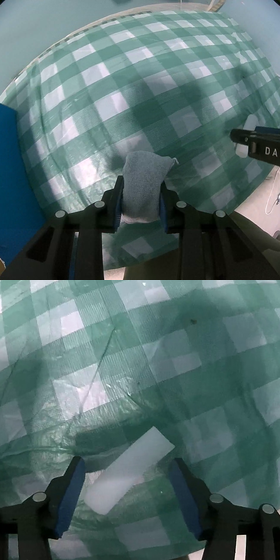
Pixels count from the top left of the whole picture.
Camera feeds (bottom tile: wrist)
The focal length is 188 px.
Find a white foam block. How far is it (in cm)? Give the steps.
Location: (131, 473)
Opposite edges: (115, 459), (138, 484)
Apparent size = √((138 - 115)² + (484 - 459)²) = 34 px
True size ≈ 2.1 cm
Distance = focal length × true size / apparent size = 188 × 2.1 / 34 = 11.6 cm
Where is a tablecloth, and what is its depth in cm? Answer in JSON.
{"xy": [224, 369], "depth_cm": 11.7}
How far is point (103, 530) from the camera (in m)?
0.12
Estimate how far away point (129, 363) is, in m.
0.12
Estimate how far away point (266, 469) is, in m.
0.12
